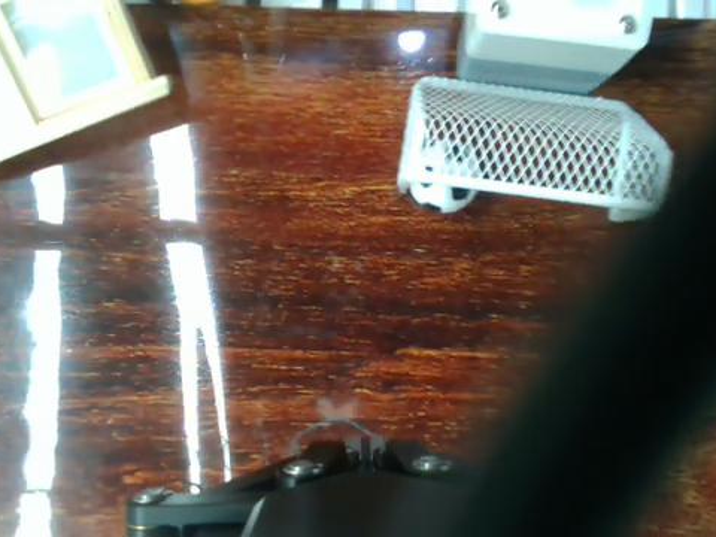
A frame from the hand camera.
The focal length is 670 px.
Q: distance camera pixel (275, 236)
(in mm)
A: around 348 millimetres
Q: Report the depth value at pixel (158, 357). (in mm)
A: around 349 millimetres
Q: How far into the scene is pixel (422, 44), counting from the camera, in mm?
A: around 347 millimetres
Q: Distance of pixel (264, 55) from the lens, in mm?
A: around 348 millimetres
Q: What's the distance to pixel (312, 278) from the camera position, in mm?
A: around 348 millimetres
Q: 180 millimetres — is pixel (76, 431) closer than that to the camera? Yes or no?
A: no
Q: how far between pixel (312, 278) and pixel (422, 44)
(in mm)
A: around 134 millimetres
